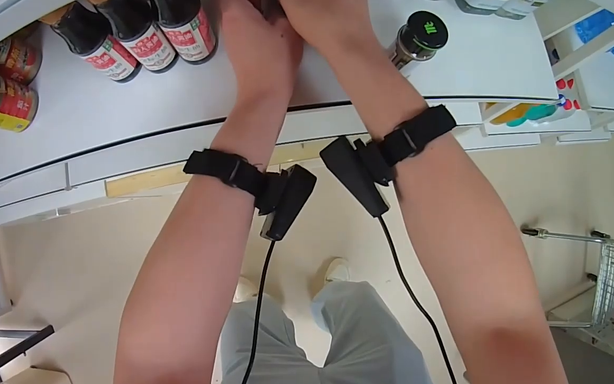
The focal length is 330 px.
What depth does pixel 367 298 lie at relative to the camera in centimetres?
71.1

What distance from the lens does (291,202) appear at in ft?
0.954

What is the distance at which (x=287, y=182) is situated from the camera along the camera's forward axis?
0.288 m

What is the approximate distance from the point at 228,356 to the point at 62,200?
2.082 ft

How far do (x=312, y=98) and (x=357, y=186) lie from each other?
0.426 ft

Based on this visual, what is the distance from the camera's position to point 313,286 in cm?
125.3

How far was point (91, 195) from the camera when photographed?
0.719 metres

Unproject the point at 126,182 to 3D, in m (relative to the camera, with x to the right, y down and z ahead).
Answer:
(-0.458, -0.031, 0.742)

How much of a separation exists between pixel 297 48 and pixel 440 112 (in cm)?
13.8

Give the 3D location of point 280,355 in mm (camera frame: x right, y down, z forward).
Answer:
(-53, 327, 597)

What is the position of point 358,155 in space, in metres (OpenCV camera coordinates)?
(0.040, -0.028, 0.251)

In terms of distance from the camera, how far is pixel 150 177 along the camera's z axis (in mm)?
758

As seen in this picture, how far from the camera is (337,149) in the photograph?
0.261m

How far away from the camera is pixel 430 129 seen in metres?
0.232

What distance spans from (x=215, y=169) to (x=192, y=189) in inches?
1.02

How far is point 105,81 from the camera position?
325mm
